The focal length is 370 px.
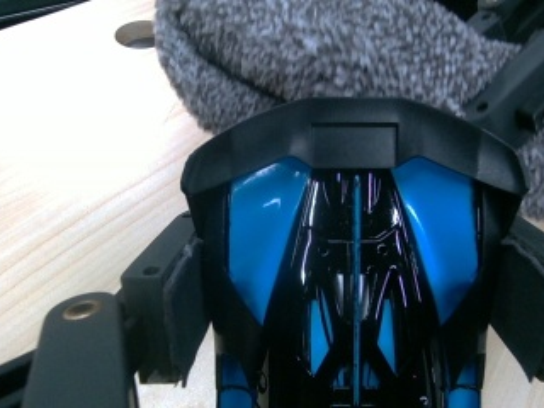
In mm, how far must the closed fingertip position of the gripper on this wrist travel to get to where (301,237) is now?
41

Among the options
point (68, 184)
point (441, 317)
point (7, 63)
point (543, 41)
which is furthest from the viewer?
point (7, 63)

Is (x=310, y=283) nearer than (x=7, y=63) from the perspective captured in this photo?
Yes

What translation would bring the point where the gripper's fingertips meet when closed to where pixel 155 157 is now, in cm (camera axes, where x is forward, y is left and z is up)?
(16.2, 10.3, 4.1)

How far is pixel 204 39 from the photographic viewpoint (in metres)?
0.105

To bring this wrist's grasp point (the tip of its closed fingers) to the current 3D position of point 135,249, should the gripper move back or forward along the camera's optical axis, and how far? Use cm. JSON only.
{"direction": "forward", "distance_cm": 11.8}

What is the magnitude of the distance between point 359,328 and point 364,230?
1.9cm

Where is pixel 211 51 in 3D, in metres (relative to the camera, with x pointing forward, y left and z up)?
(0.106, 0.017, 0.043)

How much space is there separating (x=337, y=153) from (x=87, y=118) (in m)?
0.278

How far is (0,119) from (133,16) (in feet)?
0.553

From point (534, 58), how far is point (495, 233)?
0.178ft

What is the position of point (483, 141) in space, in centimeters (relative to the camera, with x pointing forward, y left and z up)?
(6.7, -4.1, 1.2)

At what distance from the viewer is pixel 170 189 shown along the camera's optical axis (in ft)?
0.843

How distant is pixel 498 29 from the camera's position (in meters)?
0.113

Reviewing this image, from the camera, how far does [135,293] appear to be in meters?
0.067

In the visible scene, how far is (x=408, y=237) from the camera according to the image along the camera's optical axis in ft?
0.223

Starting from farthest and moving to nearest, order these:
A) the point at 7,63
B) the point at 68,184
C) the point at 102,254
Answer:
the point at 7,63, the point at 68,184, the point at 102,254

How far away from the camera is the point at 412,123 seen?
0.220 feet

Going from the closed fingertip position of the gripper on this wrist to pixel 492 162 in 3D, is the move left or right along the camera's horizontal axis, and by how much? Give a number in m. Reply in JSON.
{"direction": "right", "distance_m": 0.021}

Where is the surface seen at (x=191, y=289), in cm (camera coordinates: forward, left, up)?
(7.4, 1.6, -1.7)

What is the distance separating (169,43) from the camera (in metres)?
0.112

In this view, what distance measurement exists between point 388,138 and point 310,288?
0.033 metres

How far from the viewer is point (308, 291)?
72mm

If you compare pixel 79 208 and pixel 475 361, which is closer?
pixel 475 361

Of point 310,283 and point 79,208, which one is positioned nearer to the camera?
point 310,283

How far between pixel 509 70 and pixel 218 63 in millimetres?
80

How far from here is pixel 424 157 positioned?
6.7 centimetres
